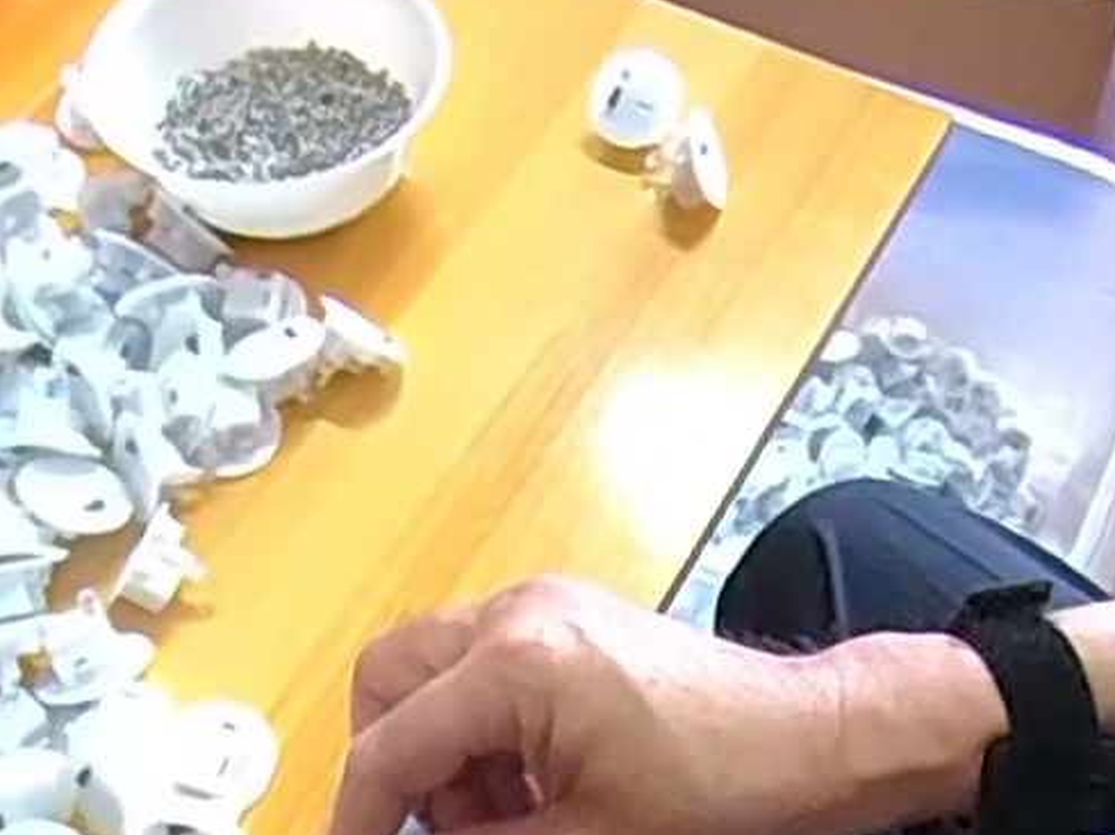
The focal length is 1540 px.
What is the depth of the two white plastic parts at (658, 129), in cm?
55.9
